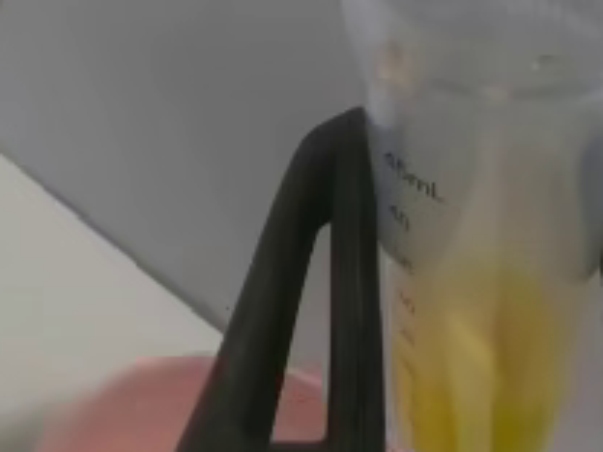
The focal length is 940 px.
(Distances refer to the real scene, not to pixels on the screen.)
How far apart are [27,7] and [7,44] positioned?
0.075 feet

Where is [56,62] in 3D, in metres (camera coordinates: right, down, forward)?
(-0.099, -0.067, 0.396)

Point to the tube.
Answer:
(500, 241)

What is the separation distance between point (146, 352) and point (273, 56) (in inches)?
5.55

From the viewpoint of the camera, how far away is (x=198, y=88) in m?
0.370

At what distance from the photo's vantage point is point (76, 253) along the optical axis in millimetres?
424

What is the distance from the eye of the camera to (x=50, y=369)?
1.254 feet

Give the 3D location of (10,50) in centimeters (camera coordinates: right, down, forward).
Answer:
(-11.9, -7.3, 40.4)

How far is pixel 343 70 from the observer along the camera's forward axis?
0.338 metres

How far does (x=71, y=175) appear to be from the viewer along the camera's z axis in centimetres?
42.4

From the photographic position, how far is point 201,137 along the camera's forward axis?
38.2 cm

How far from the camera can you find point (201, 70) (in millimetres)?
365

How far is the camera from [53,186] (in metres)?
0.433

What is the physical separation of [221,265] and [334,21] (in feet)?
0.423
